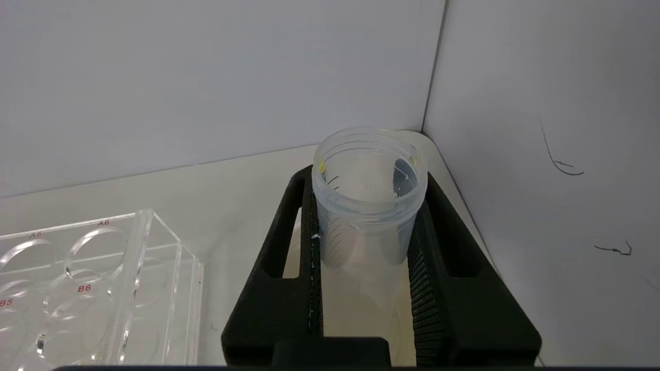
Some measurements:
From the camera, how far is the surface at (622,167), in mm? Approx. 118mm
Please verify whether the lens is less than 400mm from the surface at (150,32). Yes
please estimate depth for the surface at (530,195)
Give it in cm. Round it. Approx. 17cm
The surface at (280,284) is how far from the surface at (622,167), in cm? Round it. Approx. 12cm
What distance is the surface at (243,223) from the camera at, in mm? Approx. 259mm
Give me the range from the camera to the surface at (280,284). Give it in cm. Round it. Approx. 8cm
